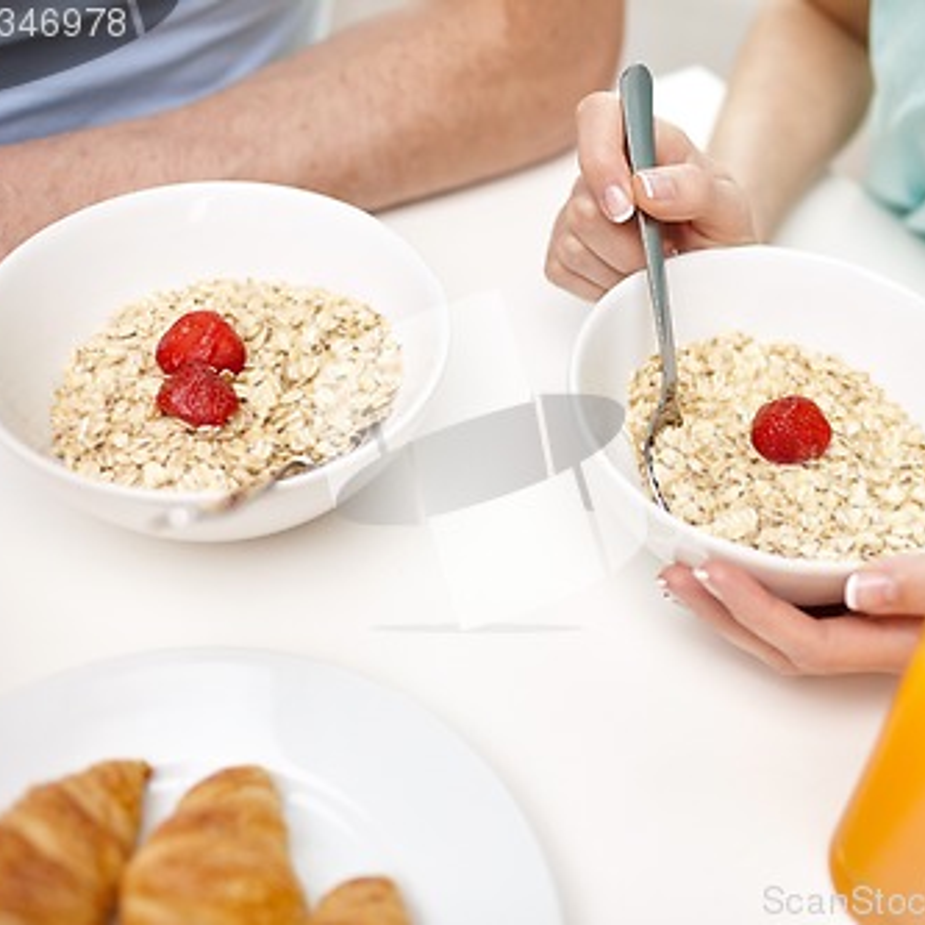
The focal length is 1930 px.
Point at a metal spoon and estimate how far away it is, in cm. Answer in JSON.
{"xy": [654, 259], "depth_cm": 69.1}
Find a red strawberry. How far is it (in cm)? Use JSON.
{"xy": [201, 343], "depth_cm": 66.1}
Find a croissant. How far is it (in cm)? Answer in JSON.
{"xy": [362, 904], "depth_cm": 55.0}
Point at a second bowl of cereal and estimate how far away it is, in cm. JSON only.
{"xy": [798, 420], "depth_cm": 67.3}
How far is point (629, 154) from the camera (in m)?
0.70
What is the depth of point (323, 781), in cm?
58.4
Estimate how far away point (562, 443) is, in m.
0.71
